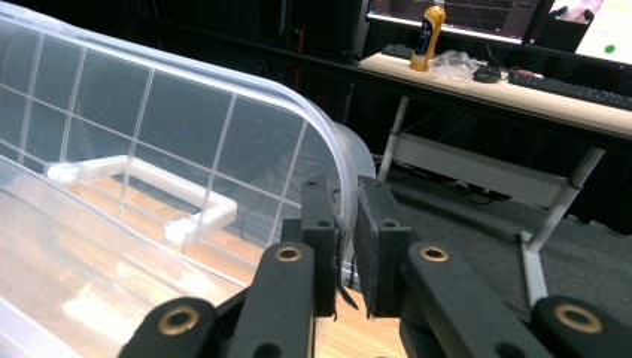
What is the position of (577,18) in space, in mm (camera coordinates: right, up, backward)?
(896, 548, -1101)

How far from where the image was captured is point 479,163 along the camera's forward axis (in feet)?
4.70

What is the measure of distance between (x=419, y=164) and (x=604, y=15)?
0.81 metres

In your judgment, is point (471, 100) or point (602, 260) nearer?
point (471, 100)

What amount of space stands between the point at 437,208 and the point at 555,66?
31.83 inches

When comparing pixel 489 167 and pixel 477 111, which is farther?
pixel 489 167

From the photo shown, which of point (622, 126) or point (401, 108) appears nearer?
point (622, 126)

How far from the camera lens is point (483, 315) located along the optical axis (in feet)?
0.17

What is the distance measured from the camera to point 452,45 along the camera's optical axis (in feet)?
4.09

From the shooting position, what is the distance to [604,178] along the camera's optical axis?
160.8cm

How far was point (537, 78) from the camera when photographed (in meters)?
1.15

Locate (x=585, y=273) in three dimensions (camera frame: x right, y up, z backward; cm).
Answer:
(119.8, -42.1, -142.8)

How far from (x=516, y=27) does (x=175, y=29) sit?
132.1 cm

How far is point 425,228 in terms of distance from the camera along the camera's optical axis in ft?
5.09

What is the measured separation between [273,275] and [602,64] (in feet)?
5.05

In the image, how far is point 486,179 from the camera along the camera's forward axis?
1.46m

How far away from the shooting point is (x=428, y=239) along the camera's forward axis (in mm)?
1492
